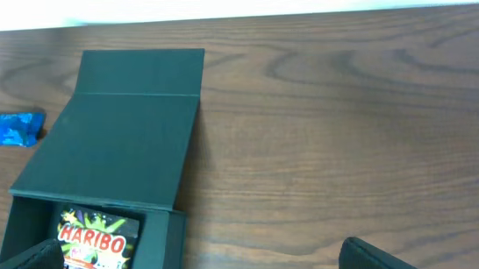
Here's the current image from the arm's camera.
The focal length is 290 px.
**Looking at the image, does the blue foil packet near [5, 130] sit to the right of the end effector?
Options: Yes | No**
No

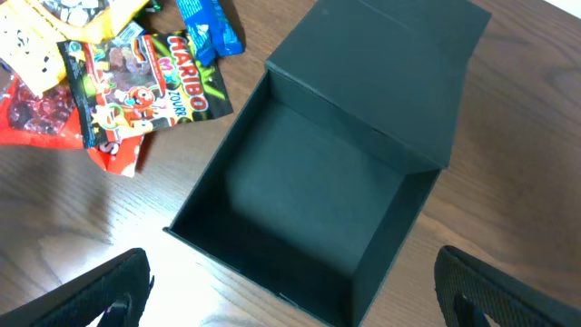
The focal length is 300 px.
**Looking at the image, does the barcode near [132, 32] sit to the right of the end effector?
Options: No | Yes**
No

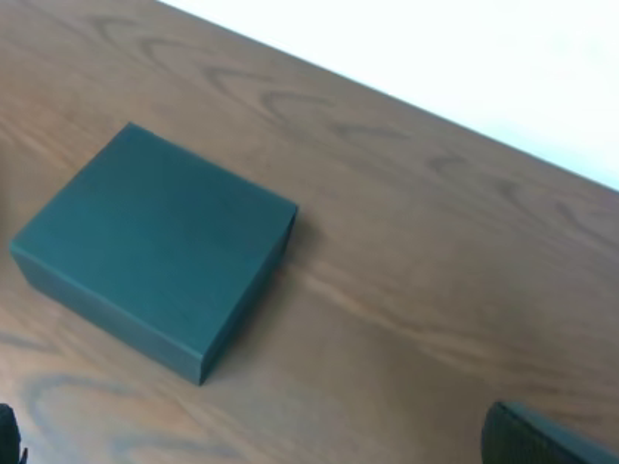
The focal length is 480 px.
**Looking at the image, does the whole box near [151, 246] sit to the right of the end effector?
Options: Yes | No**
No

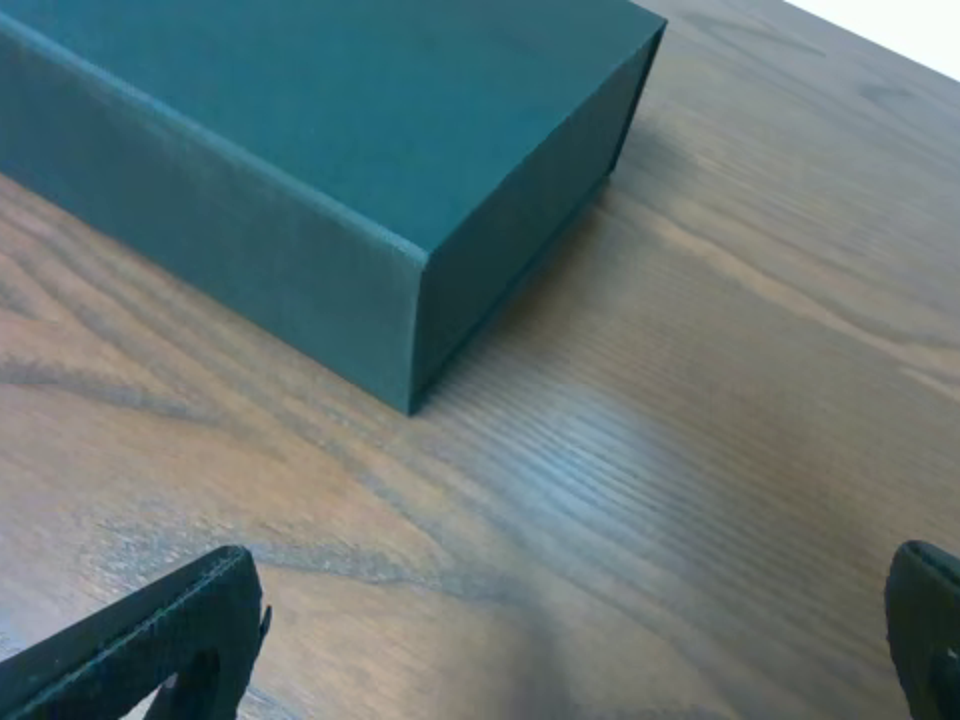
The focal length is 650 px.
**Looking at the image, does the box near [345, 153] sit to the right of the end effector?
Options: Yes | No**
No

